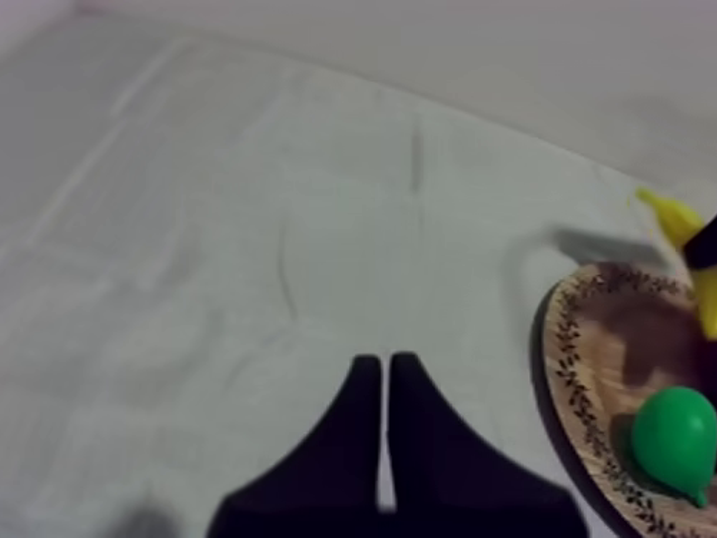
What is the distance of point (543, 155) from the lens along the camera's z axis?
625 mm

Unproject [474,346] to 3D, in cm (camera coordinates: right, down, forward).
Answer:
(8.0, 5.4, 37.7)

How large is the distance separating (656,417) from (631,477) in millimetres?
44

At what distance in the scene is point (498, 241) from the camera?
1.541ft

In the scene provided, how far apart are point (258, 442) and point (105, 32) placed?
0.54 m

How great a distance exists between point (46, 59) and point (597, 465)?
63.7 centimetres

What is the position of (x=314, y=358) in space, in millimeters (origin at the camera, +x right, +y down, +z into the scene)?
(-27, 55, 338)

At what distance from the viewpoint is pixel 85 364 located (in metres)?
0.30

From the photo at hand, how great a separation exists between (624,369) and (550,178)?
0.27m

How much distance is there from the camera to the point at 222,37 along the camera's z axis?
0.62 metres

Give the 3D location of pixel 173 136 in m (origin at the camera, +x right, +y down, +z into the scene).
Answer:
(-0.164, -0.117, 0.464)

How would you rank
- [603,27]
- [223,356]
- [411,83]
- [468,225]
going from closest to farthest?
[223,356], [468,225], [603,27], [411,83]

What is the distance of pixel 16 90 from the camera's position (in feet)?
1.50

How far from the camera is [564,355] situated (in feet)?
1.22

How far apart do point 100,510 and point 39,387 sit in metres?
0.08

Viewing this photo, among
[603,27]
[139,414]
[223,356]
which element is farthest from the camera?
[603,27]

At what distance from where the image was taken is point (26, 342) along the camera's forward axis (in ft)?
0.97

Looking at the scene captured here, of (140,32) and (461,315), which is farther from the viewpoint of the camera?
(140,32)

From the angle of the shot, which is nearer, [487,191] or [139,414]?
[139,414]

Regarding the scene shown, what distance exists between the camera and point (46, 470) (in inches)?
9.83

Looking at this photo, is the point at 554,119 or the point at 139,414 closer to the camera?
the point at 139,414

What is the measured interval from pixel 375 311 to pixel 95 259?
199mm

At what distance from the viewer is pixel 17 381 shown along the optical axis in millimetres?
278
